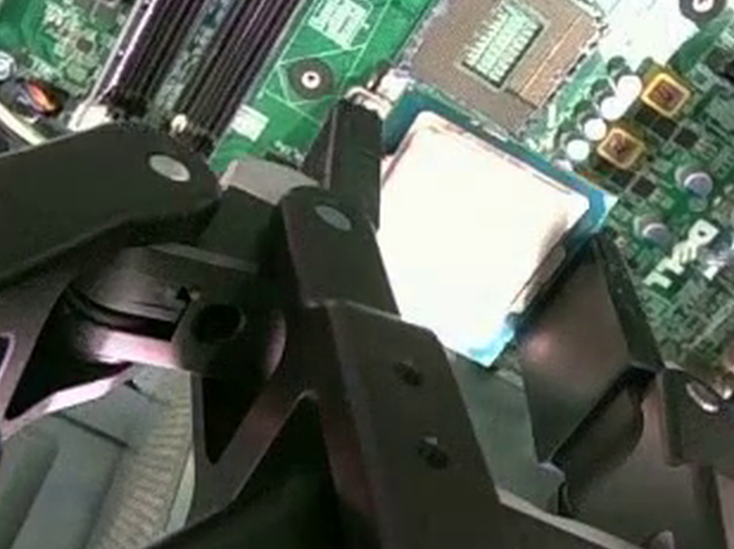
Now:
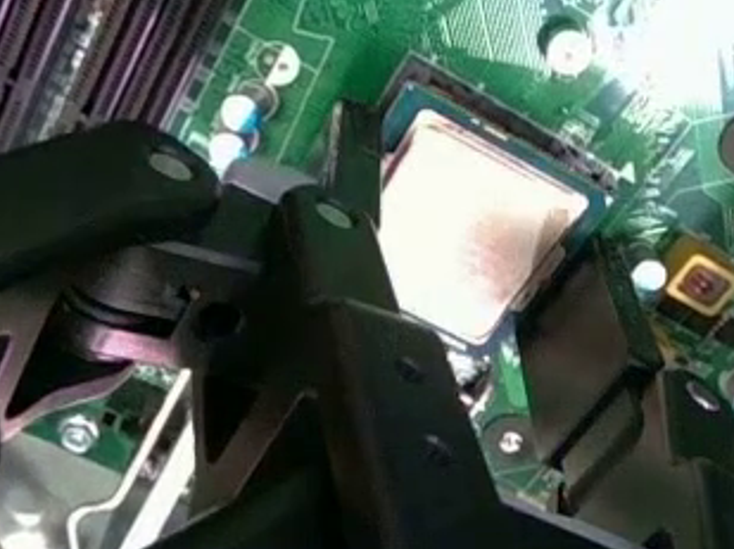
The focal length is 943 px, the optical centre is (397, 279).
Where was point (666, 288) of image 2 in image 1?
[640, 96]
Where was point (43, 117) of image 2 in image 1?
out of view
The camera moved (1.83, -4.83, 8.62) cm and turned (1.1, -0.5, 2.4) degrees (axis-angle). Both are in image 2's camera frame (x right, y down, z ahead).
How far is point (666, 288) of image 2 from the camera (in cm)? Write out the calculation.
In image 1: (640, 96)
Lens distortion: small
Without the rotation = (640, 96) rotated by (-1.1, 0.5, -2.4) degrees = (640, 104)
Disparity in y = 104 - 288 = -184 px
Pixels from centre = 104 - 279 = -175 px
Depth = (focal length * move down - pixels from centre * move ahead) / disparity = (943 * (-4.83) - (-175) * 8.62) / (-184) = (-4554.69 - (-1508.5)) / (-184) = -3046.19 / (-184) = 16.6 cm
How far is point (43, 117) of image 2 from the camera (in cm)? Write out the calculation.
In image 1: out of view, so can't triangulate
Depth by eye: about 15.4 cm
